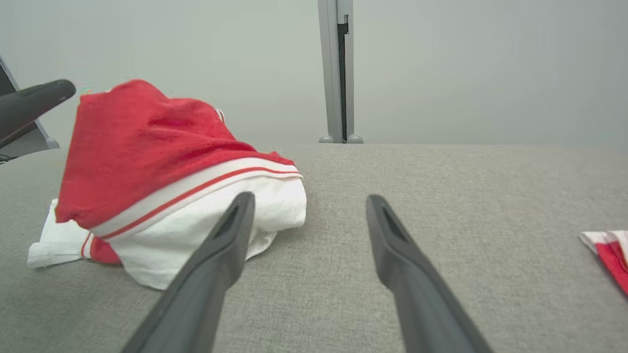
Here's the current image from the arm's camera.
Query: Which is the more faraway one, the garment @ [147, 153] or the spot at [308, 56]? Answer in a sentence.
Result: Ranking the garment @ [147, 153] and the spot at [308, 56] by depth, the farther comes out as the spot at [308, 56].
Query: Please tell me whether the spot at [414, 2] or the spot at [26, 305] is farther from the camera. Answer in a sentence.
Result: Between the spot at [414, 2] and the spot at [26, 305], the object deeper in the scene is the spot at [414, 2].
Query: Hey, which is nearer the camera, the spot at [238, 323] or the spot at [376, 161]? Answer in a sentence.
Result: Looking at the spot at [238, 323] and the spot at [376, 161], the camera sits closer to the spot at [238, 323].
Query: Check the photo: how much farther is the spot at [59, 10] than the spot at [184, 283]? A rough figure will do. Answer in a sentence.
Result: Subtracting the depth of the spot at [184, 283] from that of the spot at [59, 10] gives 0.61 meters.
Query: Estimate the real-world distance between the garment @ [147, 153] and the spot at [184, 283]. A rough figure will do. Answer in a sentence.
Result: A straight line from the garment @ [147, 153] to the spot at [184, 283] would be 0.13 meters long.
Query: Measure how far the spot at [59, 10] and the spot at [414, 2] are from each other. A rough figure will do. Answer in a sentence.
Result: As the crow flies, the spot at [59, 10] to the spot at [414, 2] is 0.83 meters.
